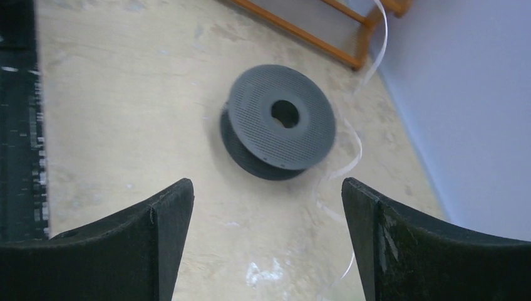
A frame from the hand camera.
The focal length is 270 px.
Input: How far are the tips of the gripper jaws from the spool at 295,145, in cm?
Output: 29.9 centimeters
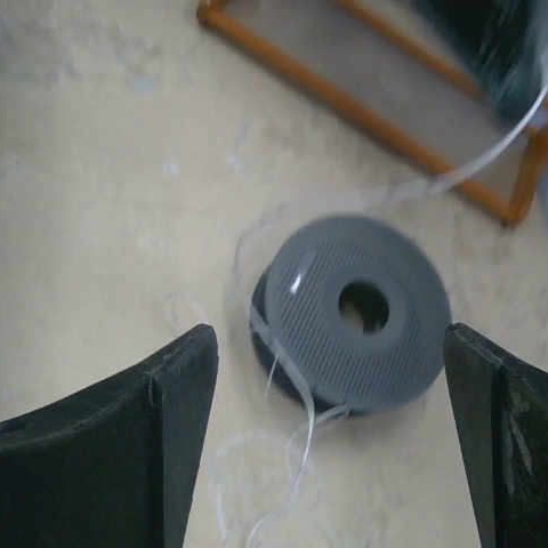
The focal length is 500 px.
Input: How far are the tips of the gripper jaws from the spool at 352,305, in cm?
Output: 37.6 centimeters
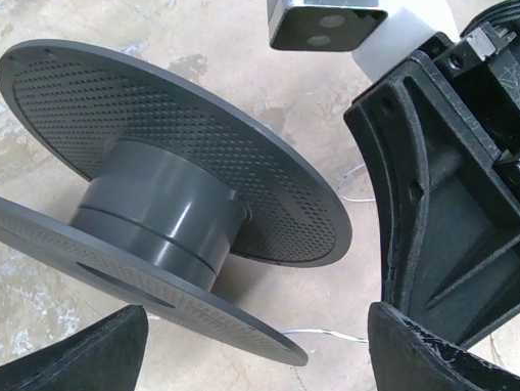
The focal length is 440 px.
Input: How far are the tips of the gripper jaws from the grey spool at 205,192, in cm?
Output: 6.0 centimeters
